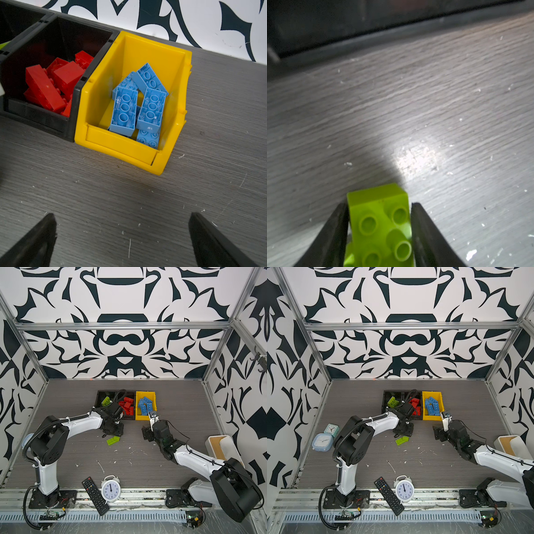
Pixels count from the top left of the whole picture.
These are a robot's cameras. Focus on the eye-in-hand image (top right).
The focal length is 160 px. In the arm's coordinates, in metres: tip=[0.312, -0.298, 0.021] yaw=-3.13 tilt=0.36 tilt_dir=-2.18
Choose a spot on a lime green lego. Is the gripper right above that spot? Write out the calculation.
Lime green lego: at (378, 222)
Where the gripper would land: (376, 214)
Offset right in the picture ≈ -0.002 m
Offset up in the picture ≈ 0.007 m, ignoring height (the point only appears below the landing spot because of the viewpoint)
Picture right, in the arm's axes = (cos(yaw), sin(yaw)) = (cos(-3.13), sin(-3.13)) = (-1.000, -0.012)
Picture up, in the arm's axes = (-sin(yaw), cos(yaw)) = (0.012, -1.000)
Move = offset right × picture right + offset up × picture up = -0.002 × (-1.000, -0.012) + 0.007 × (0.012, -1.000) = (0.002, -0.007) m
Target = tip + move = (0.312, -0.298) + (0.002, -0.007) = (0.314, -0.305) m
Length of the move = √(0.002² + (-0.007)²) = 0.007 m
Lined up (within 0.02 m)? 0.007 < 0.02, so yes
